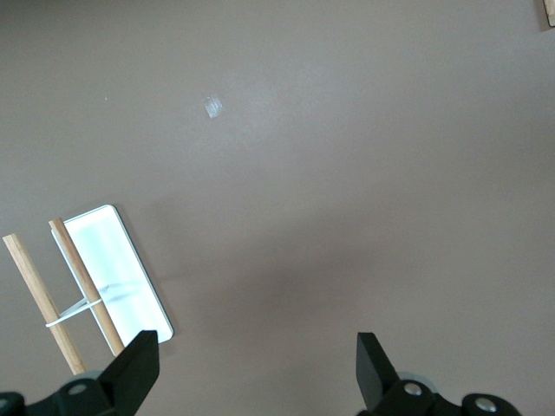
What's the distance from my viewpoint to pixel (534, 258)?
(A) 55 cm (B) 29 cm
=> (A)
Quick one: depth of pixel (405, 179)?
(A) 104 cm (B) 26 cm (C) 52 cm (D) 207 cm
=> (C)
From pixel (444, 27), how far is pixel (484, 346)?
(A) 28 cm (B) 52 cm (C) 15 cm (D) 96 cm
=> (B)
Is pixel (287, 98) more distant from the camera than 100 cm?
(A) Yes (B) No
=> (B)
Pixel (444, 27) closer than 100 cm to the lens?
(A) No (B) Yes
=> (B)
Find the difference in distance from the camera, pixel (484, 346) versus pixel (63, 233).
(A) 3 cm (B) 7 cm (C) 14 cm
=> (C)
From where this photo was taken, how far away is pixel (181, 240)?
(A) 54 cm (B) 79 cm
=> (A)
